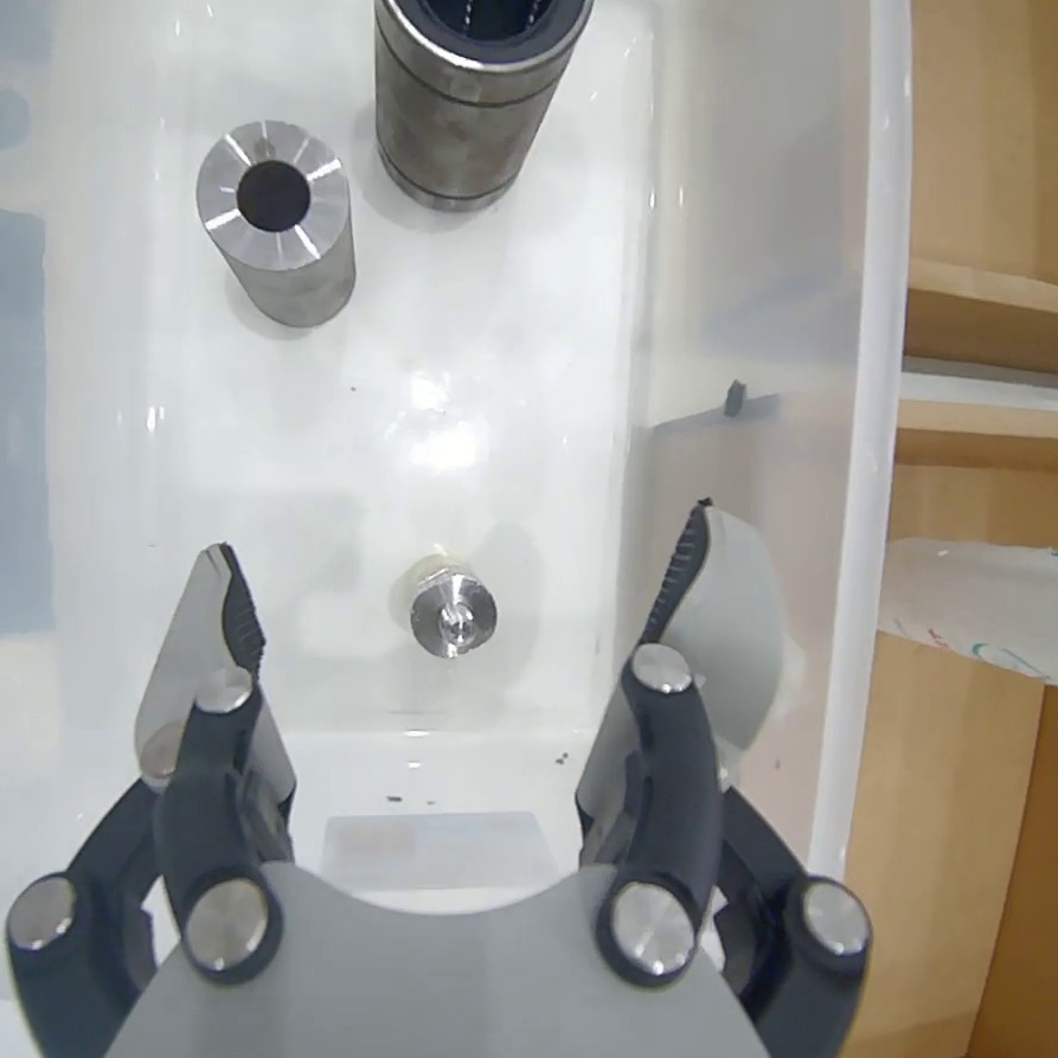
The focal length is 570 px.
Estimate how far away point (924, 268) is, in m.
0.15
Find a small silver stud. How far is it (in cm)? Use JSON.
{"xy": [454, 617], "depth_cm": 15.6}
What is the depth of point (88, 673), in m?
0.19
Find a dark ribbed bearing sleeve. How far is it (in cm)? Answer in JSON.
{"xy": [466, 65], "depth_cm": 12.5}
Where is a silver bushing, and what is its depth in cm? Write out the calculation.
Pixel: (275, 219)
Edges: (204, 229), (350, 218)
Span in the image = sqrt((350 - 204)^2 + (229 - 218)^2) = 146 px
Physical span ≈ 3.6 cm
Distance = focal length * physical span / span in the image = 570 * 3.6 / 146 = 14.1 cm
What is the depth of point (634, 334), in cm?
20.6
